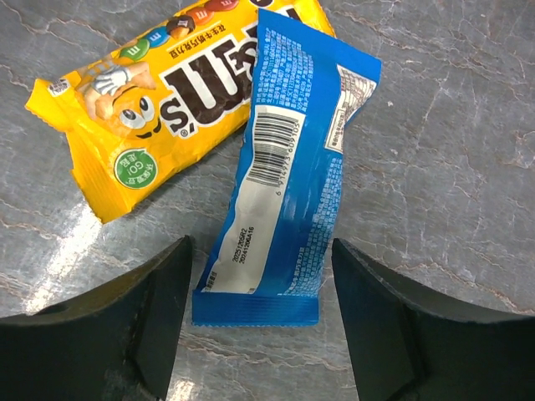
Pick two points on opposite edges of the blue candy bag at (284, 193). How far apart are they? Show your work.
True span ≈ 13.5 cm
Opposite edges: (254, 325), (322, 33)
Span in the image = sqrt((322 - 254)^2 + (325 - 33)^2) = 300 px
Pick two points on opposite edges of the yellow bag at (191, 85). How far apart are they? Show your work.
True span ≈ 5.3 cm
Opposite edges: (154, 28), (225, 137)
Span in the image = sqrt((225 - 154)^2 + (137 - 28)^2) = 130 px
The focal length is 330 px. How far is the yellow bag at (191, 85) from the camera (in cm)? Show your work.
Distance = focal length * true span / span in the image = 330 * 5.3 / 130 = 13.5 cm
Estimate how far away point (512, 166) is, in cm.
19.2
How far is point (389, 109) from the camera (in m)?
0.176
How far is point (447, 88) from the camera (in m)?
0.184
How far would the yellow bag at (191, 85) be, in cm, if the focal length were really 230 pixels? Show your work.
Distance = focal length * true span / span in the image = 230 * 5.3 / 130 = 9.4 cm
